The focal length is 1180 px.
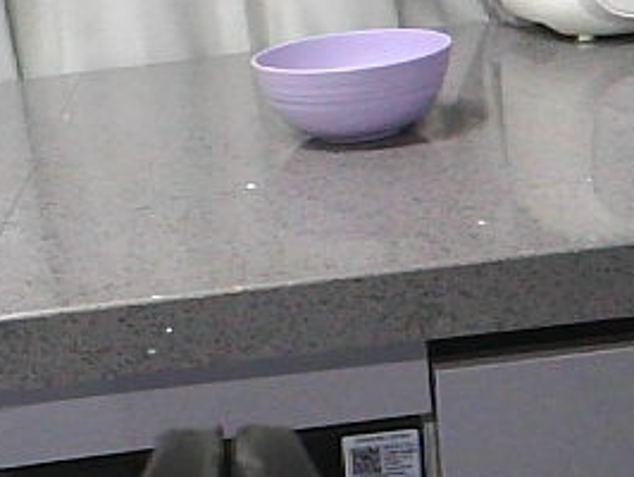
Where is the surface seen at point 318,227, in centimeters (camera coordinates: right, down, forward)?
(0.1, -0.6, 64.9)

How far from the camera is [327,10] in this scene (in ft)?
3.885

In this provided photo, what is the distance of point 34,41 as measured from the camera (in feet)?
3.836

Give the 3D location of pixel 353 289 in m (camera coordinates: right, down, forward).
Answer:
(0.018, 0.025, 0.577)

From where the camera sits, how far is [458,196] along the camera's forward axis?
2.211ft

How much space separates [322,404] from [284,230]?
99 millimetres

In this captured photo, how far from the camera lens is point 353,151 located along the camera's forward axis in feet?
2.578

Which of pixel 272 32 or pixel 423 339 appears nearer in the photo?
pixel 423 339

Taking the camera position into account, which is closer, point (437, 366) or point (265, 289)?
point (265, 289)

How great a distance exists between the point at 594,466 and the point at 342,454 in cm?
13.2

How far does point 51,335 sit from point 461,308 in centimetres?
19.9

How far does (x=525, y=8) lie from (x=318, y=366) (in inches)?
22.24

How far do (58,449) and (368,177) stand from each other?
9.80 inches

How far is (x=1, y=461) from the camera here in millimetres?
604

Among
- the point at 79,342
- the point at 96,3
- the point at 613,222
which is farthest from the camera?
the point at 96,3

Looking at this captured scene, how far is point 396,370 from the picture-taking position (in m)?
0.611

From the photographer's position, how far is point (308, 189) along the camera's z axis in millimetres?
716

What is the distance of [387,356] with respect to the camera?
1.992 feet

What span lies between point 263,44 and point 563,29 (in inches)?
12.26

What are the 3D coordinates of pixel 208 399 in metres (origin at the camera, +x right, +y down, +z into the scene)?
(-0.055, 0.082, 0.604)

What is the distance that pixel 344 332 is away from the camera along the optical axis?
0.585 metres

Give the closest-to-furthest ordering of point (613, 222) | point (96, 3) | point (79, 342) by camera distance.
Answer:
1. point (79, 342)
2. point (613, 222)
3. point (96, 3)
